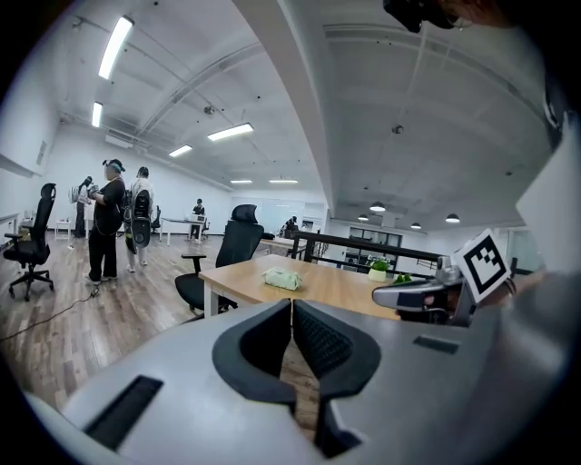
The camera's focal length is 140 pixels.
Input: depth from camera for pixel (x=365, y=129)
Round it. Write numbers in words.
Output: eight feet
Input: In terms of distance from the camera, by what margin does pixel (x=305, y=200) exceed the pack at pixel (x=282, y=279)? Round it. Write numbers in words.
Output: seventeen feet
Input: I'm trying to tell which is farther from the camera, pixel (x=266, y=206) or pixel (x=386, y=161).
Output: pixel (x=266, y=206)
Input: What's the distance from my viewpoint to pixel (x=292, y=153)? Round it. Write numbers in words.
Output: thirteen feet
